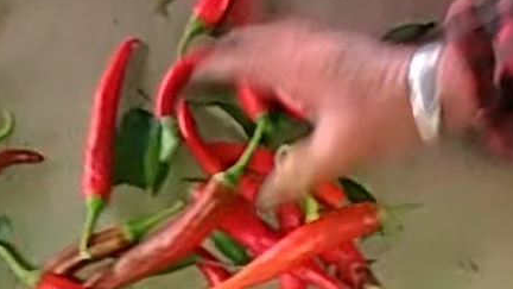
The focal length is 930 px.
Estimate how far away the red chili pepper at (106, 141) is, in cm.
56.5
